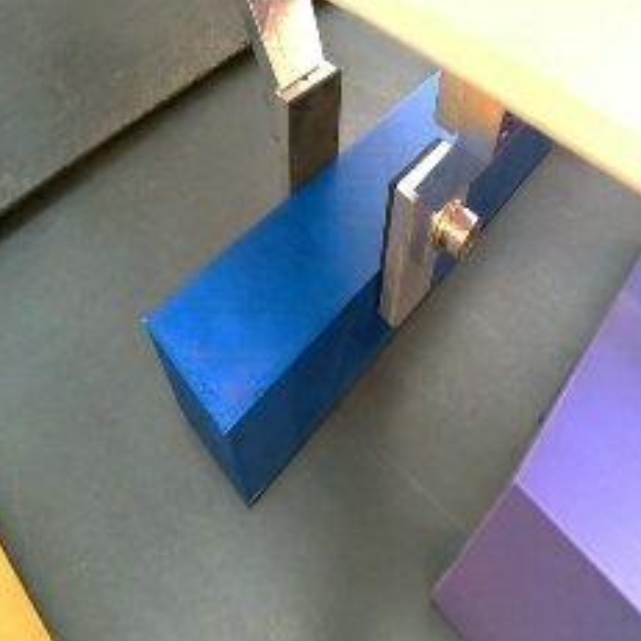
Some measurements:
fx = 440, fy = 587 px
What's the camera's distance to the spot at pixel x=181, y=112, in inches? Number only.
9.3
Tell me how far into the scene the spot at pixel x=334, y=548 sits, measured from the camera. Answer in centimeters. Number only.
13.0
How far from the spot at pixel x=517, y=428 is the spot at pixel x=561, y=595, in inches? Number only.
3.2
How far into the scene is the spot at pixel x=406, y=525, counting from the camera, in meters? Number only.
0.133
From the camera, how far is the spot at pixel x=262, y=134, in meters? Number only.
0.227
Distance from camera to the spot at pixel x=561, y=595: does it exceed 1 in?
Yes
